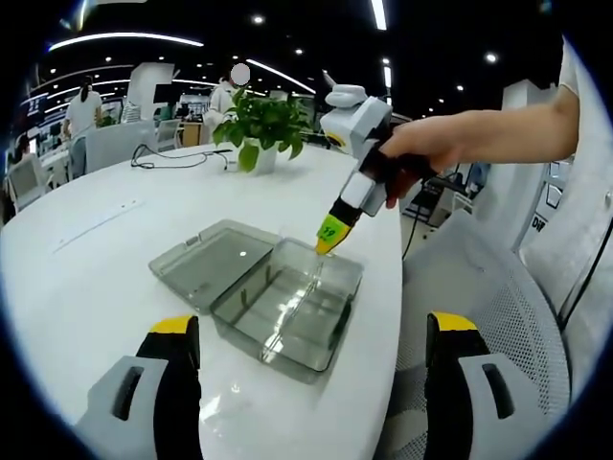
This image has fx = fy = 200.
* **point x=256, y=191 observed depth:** 543 millimeters
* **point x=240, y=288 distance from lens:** 204 millimeters
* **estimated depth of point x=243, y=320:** 202 millimeters
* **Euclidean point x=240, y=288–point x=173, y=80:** 5910 millimeters
